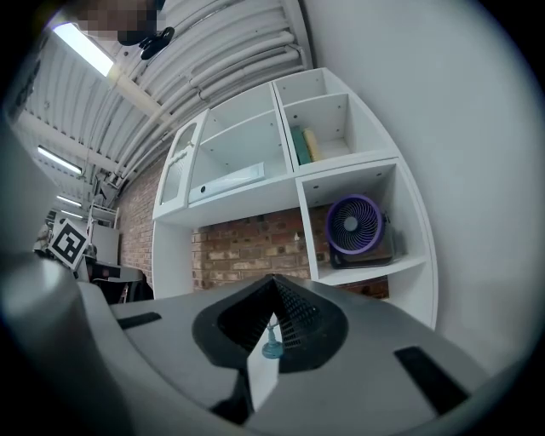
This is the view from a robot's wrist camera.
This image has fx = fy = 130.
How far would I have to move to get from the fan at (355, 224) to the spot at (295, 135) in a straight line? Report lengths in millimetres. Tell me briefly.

Roughly 379 mm.

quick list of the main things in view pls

white shelving unit, purple-rimmed fan, brick wall, ceiling lights, black and white square marker, gripper

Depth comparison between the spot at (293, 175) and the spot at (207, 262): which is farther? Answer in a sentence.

The spot at (207, 262) is the more distant one.

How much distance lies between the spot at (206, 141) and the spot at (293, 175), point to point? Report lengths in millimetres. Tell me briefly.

Approximately 486 mm.

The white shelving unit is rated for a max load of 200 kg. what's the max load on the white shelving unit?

200 kg

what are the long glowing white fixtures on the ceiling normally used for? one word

lighting

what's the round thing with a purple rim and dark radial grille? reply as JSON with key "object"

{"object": "fan"}

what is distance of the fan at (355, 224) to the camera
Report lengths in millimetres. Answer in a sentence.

The depth is 286 mm.

